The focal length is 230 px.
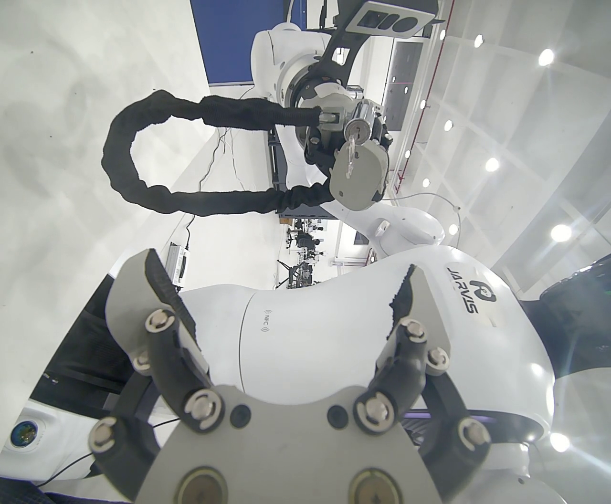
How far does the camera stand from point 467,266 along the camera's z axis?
1.032 ft

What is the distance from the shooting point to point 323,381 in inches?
12.04

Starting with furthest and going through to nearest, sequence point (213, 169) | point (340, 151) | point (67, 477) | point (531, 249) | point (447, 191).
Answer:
point (447, 191) > point (531, 249) > point (213, 169) > point (67, 477) > point (340, 151)

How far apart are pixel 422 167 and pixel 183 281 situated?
6.706 m

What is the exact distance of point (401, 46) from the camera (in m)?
4.870

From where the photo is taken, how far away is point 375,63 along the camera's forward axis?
5090 mm

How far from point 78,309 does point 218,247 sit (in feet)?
6.072

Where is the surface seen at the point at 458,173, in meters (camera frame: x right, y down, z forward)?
(3.705, -1.837, 4.921)

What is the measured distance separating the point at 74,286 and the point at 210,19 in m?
1.036

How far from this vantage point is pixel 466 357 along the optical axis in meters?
0.241

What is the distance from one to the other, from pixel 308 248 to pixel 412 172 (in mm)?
3888

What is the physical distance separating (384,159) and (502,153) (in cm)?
551.5

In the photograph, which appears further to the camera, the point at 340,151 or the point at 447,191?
the point at 447,191

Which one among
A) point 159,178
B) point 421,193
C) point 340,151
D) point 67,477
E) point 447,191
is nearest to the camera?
point 340,151

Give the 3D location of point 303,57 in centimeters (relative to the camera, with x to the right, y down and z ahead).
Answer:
(1.2, -21.2, 23.5)

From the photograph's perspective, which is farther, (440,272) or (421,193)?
(421,193)

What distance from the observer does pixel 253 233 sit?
3087 millimetres

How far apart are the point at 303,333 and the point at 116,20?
20.03 inches

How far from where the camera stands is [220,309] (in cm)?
39.4

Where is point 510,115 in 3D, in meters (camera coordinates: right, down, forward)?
(3.774, -2.431, 3.616)

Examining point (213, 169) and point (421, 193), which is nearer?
point (213, 169)

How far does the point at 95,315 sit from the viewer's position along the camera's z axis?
61.8 cm

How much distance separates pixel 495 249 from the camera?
13.625 ft
